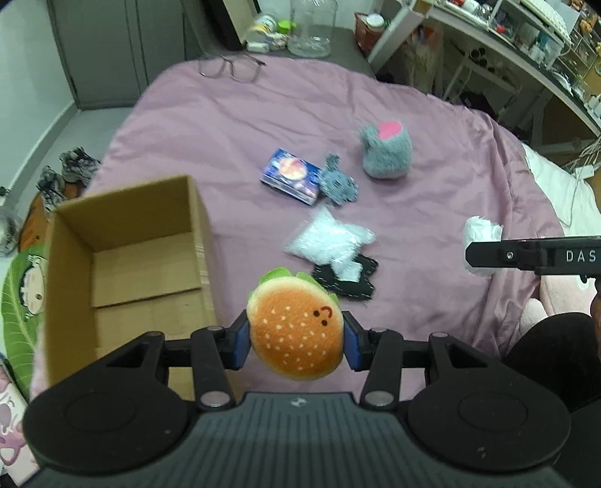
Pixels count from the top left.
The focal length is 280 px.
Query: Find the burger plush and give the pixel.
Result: column 296, row 327
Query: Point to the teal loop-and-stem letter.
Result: Not found
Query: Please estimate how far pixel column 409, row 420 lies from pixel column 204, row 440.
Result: 4 centimetres
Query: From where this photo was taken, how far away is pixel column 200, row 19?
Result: 48 centimetres
